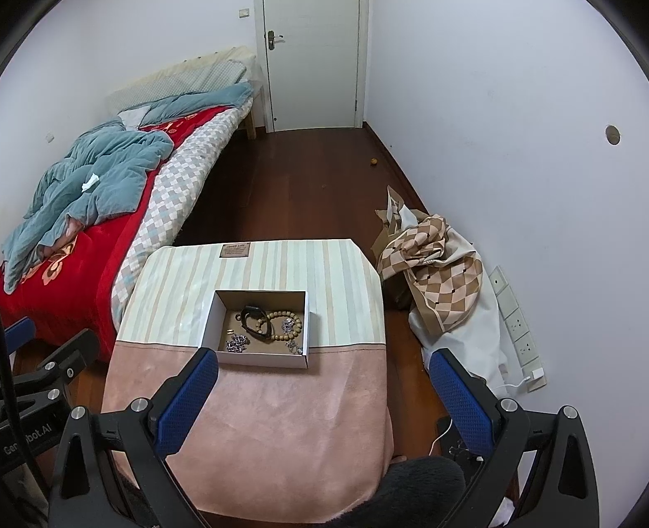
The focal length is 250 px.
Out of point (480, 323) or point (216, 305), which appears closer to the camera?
point (216, 305)

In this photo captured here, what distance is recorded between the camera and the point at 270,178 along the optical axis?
5.427 feet

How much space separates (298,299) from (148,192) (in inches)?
28.46

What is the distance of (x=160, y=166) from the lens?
85.3 centimetres

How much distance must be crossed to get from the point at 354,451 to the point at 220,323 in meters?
0.34

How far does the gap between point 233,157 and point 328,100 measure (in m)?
1.03

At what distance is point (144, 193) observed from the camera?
71.7 centimetres

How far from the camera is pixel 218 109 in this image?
4.504 feet

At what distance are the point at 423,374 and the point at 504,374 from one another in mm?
308

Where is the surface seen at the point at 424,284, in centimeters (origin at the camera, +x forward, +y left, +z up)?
(85.0, -35.4, -7.0)

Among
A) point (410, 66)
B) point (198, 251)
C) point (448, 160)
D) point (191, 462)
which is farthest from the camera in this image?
point (410, 66)

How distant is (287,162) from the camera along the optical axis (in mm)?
1800

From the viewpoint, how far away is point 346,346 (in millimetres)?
452

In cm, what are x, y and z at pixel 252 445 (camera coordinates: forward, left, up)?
(32.9, 11.9, -29.8)

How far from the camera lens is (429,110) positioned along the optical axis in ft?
3.46

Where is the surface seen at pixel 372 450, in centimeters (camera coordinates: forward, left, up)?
(32.8, -7.9, -30.3)

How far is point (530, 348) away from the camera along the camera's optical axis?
564mm

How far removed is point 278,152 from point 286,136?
38.2 centimetres

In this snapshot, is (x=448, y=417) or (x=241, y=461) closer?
(x=241, y=461)

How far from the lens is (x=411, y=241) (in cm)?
81.8

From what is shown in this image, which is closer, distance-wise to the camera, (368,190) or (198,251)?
(198,251)

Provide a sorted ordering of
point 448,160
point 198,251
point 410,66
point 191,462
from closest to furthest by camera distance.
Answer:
point 191,462 < point 198,251 < point 448,160 < point 410,66

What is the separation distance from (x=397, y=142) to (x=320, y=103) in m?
0.99
